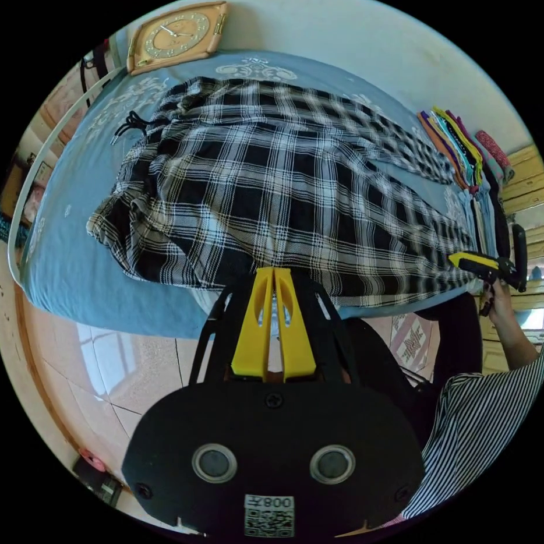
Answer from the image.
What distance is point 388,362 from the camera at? about 169 mm
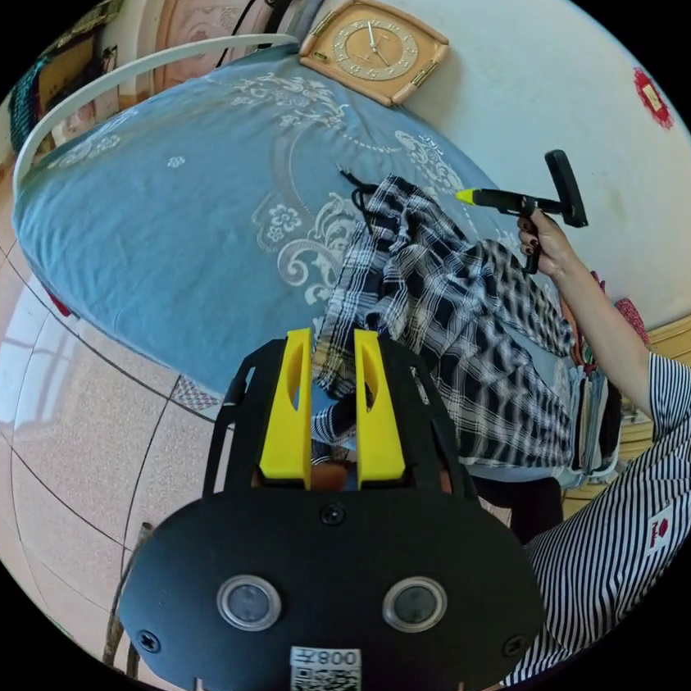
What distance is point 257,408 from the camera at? about 77 mm
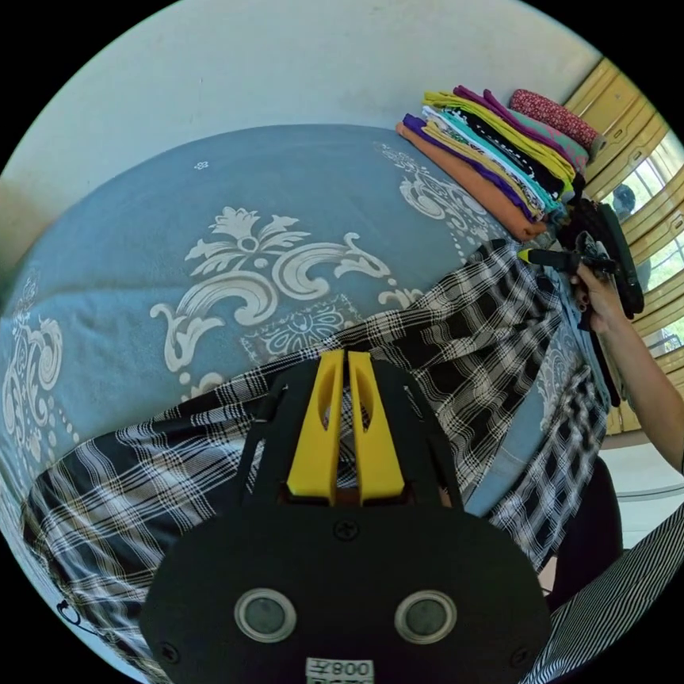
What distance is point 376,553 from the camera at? about 37 mm
